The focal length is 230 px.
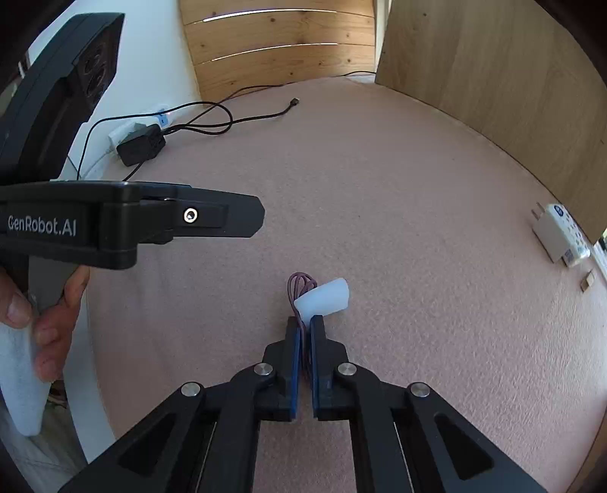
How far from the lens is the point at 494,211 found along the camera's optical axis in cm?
17.0

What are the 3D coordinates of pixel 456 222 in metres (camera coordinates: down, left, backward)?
(-0.034, -0.126, -0.163)

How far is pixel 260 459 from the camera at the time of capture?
88 millimetres

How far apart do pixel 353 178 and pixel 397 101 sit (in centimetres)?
27.6

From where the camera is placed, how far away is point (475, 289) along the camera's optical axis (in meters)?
0.131

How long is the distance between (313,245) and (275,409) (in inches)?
4.40

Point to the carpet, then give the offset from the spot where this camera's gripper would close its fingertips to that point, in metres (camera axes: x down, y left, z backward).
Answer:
(379, 190), offset (-0.098, -0.062, -0.056)

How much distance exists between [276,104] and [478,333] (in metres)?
0.390

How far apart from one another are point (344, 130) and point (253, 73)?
26.9cm

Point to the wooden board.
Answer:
[493,76]

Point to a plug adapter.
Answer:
(575, 235)

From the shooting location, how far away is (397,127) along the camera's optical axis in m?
0.254

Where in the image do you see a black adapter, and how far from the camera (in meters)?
(141, 146), 0.236 meters

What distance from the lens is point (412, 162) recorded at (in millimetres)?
208

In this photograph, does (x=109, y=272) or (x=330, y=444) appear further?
(x=109, y=272)

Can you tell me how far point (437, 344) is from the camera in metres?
0.115

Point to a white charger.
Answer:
[548, 237]

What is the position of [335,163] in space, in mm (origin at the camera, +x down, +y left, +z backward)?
(-95, -30, -208)

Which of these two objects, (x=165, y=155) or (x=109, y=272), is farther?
(x=165, y=155)

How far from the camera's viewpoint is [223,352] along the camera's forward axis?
121mm

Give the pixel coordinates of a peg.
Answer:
(587, 280)

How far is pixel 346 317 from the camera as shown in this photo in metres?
0.129

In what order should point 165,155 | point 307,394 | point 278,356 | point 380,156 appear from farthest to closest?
point 165,155 > point 380,156 > point 307,394 > point 278,356
